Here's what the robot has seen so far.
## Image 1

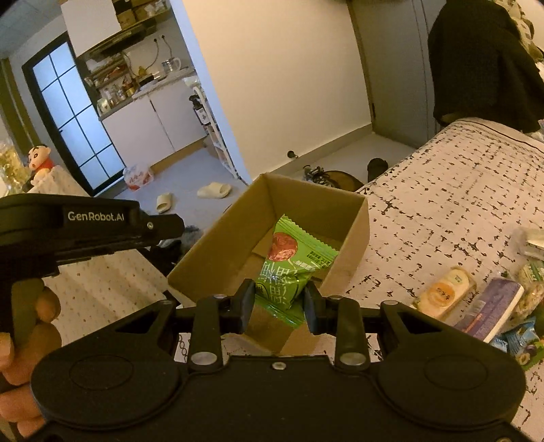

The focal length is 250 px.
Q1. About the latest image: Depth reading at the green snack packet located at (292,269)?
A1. Around 0.13m.

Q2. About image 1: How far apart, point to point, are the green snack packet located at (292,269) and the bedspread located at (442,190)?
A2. About 0.37m apart.

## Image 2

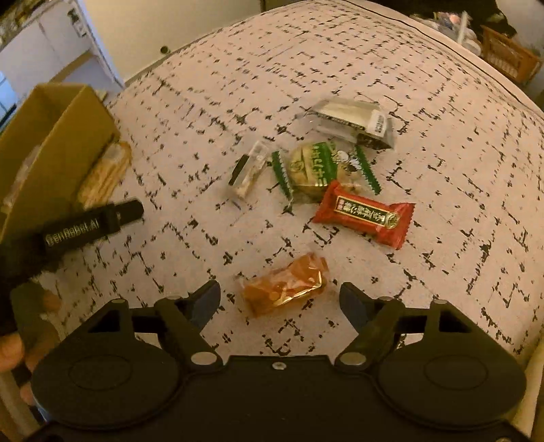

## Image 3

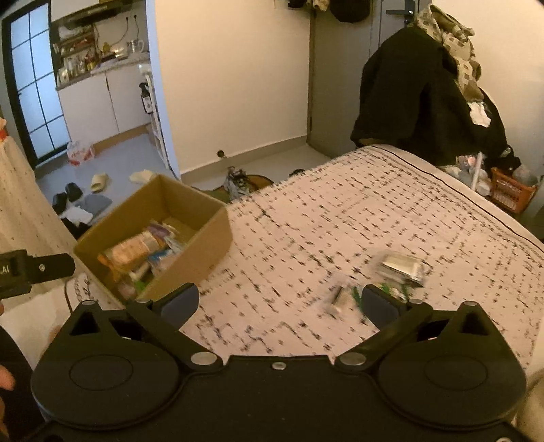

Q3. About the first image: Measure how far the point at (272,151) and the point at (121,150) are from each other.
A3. My estimate is 1.54m.

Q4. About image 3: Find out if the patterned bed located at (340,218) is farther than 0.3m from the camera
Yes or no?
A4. Yes.

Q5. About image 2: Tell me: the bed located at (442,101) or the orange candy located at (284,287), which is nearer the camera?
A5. The orange candy.

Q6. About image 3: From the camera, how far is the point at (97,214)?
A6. Roughly 1.17m.

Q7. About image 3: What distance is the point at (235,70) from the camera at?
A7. Somewhere near 1.15m.

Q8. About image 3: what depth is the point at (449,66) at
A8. Looks like 0.46m.

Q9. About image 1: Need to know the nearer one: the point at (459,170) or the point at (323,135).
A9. The point at (459,170) is nearer.

